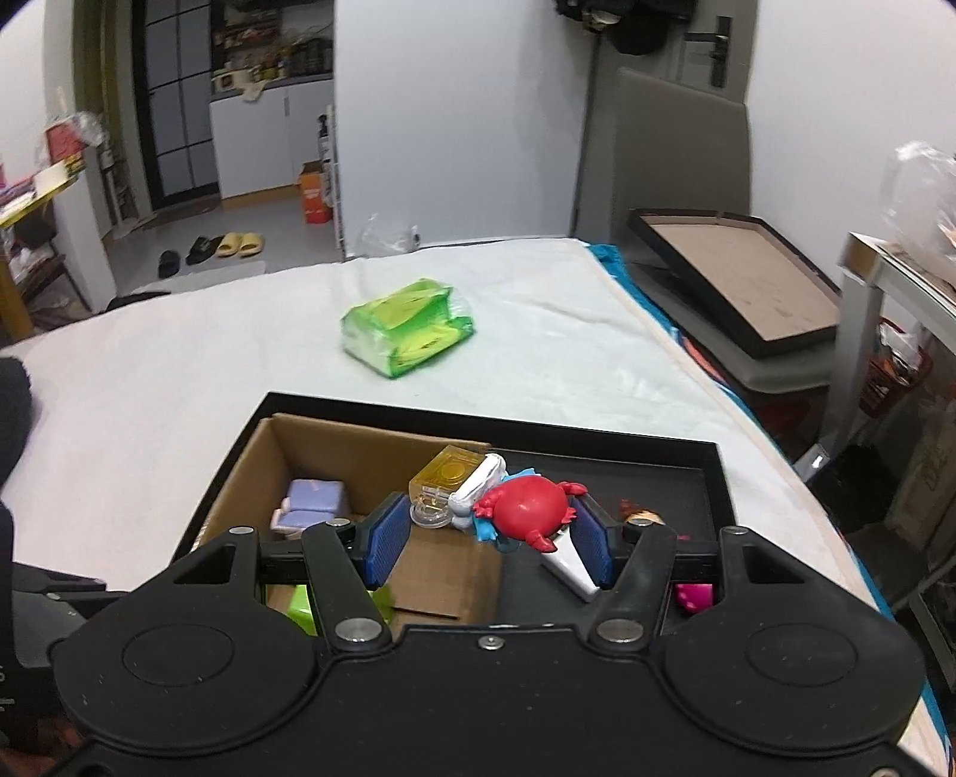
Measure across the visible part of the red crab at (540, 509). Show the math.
Actual size ≈ 2.5 cm
Endpoints: (492, 489), (569, 522)
Apparent size = sqrt((569 - 492)^2 + (522 - 489)^2) = 84 px
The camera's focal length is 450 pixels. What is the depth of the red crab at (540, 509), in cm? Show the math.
Depth = focal length * actual size / apparent size = 450 * 2.5 / 84 = 13.4 cm
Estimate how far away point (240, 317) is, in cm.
53.9
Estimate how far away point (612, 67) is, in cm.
118.2
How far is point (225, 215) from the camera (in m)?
2.140
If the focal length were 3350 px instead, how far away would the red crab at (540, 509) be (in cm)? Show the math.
Depth = focal length * actual size / apparent size = 3350 * 2.5 / 84 = 99.7 cm
